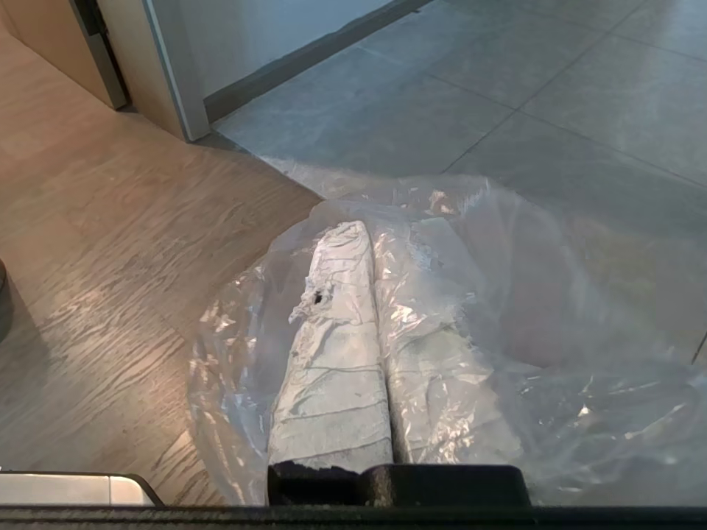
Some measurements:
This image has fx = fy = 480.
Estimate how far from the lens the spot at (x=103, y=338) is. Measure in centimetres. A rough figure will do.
87
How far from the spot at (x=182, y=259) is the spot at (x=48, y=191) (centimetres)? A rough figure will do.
44
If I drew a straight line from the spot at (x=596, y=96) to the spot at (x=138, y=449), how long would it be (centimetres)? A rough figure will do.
148
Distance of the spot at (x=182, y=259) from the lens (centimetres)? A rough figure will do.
100
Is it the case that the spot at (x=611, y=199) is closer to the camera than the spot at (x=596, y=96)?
Yes.
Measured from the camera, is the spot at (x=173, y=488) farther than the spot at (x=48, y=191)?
No.
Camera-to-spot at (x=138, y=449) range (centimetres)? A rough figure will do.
75
